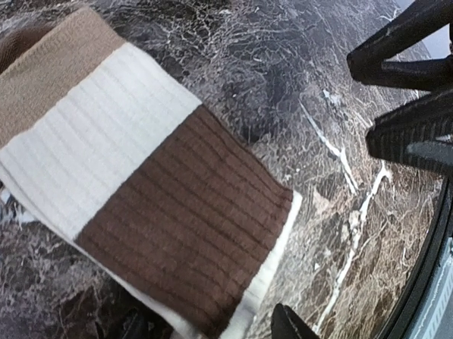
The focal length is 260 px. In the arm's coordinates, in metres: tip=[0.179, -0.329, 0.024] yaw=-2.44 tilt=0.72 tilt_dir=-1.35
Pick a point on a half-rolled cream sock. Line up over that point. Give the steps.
Half-rolled cream sock: at (113, 155)
Where the gripper would land: (209, 319)
Gap right in the picture ~ -0.037 m
Gap up in the picture ~ 0.063 m
Picture right, in the arm's axes = (cos(yaw), sin(yaw)) = (cos(-2.44), sin(-2.44)) = (-0.764, -0.645)
Picture up, in the arm's axes = (-sin(yaw), cos(yaw)) = (0.645, -0.764)
Move = gap right * picture right + gap up * picture up = -0.037 * (-0.764, -0.645) + 0.063 * (0.645, -0.764) = (0.069, -0.024) m
New position = tip + move = (0.179, -0.329) + (0.069, -0.024) = (0.248, -0.353) m
Distance to move = sqrt(0.069**2 + (-0.024)**2) = 0.073 m
Lined up before moving (within 0.02 m)? 0.073 >= 0.02, so no
